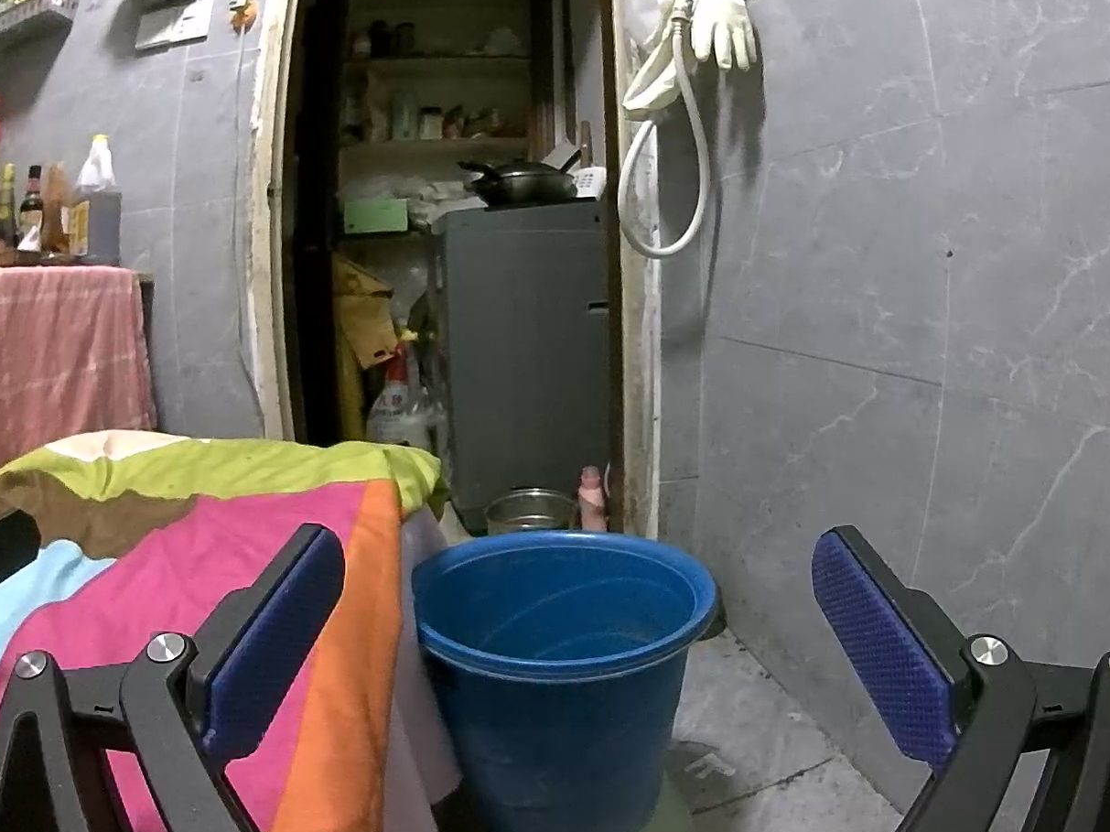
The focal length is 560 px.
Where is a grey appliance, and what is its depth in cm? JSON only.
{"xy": [530, 351], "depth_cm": 140.5}
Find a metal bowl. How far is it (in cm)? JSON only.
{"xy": [525, 511], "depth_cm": 136.9}
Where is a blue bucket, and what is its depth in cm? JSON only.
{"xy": [562, 680], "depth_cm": 32.6}
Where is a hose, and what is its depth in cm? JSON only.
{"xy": [704, 167], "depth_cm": 92.4}
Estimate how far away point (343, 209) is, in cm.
196.5
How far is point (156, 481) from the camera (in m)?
0.444
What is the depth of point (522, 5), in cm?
210.8
